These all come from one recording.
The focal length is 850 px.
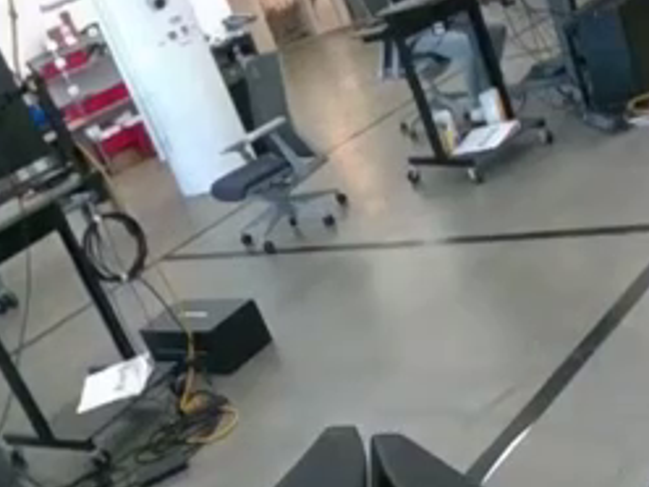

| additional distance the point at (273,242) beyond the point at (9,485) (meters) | 2.12 |
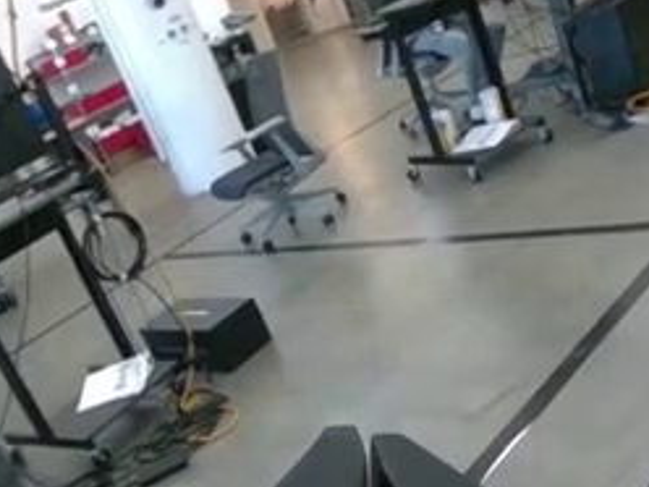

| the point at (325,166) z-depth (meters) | 5.78 |
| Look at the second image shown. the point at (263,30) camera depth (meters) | 5.96 |
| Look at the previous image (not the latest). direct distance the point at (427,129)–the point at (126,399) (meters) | 2.29 |
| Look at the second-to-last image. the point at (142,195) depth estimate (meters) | 6.32 |
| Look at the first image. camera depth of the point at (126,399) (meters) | 3.34 |
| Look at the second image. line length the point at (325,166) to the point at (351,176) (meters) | 0.39 |
